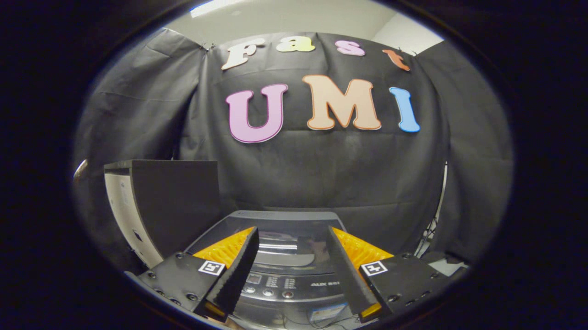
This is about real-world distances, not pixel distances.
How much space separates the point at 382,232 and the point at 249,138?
2.627 ft

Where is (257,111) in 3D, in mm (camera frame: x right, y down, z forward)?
(-176, -296, 589)

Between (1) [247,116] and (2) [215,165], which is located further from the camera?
(1) [247,116]

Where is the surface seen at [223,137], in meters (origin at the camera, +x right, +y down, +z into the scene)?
(-0.349, -0.180, 0.623)

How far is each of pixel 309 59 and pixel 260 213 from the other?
0.810 metres

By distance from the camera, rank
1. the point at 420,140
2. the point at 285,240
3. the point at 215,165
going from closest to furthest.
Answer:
the point at 285,240
the point at 215,165
the point at 420,140

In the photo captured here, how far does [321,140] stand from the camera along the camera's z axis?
1.903 ft

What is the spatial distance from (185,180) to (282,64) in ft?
2.274

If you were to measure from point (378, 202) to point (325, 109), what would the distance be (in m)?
0.515

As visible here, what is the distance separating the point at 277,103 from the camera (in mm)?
565

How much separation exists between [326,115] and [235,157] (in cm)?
43.9

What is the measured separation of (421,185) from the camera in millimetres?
565

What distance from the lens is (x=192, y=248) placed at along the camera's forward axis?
24.1 cm

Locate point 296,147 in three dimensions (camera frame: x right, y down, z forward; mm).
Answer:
(-9, -108, 592)

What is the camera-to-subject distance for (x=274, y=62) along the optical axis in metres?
0.549

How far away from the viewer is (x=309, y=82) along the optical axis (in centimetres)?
52.3

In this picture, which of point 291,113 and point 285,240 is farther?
point 291,113

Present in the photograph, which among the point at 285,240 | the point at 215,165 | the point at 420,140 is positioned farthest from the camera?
the point at 420,140

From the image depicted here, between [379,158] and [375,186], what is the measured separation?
5.60 inches

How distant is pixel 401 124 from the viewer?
0.549 m

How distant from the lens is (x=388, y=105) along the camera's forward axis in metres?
0.542

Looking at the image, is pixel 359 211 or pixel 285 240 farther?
pixel 359 211

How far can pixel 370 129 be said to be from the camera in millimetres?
563
